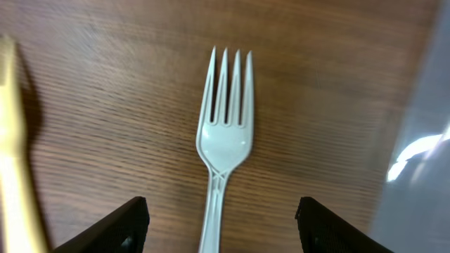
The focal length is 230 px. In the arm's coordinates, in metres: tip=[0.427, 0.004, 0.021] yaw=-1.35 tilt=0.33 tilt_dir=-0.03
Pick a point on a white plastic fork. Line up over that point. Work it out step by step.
White plastic fork: at (223, 135)
Spot straight below the gripper: (218, 180)
Offset right in the picture ≈ 0.003 m
Offset up in the picture ≈ 0.025 m
Picture right, in the arm's axes = (cos(yaw), sin(yaw)) = (cos(-1.35), sin(-1.35)) = (0.219, -0.976)
Picture up, in the arm's axes = (-sin(yaw), cos(yaw)) = (0.976, 0.219)
Move = offset right · picture right + offset up · picture up = 0.003 · (0.219, -0.976) + 0.025 · (0.976, 0.219) = (0.025, 0.003) m
New position = tip + move = (0.427, 0.004) + (0.025, 0.003) = (0.452, 0.007) m
Distance to move = √(0.025² + 0.003²) = 0.025 m
Lined up before the move (within 0.02 m)? 0.025 ≥ 0.02, so no
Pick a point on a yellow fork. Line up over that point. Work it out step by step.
Yellow fork: at (24, 235)
Spot straight below the gripper: (218, 180)
Offset right in the picture ≈ -0.104 m
Offset up in the picture ≈ -0.029 m
Picture right, in the arm's axes = (cos(yaw), sin(yaw)) = (cos(-1.35), sin(-1.35)) = (0.219, -0.976)
Picture up, in the arm's axes = (-sin(yaw), cos(yaw)) = (0.976, 0.219)
Move = offset right · picture right + offset up · picture up = -0.104 · (0.219, -0.976) + (-0.029) · (0.976, 0.219) = (-0.051, 0.095) m
New position = tip + move = (0.427, 0.004) + (-0.051, 0.095) = (0.376, 0.099) m
Distance to move = √((-0.051)² + 0.095²) = 0.108 m
Lined up before the move (within 0.02 m)? 0.108 ≥ 0.02, so no
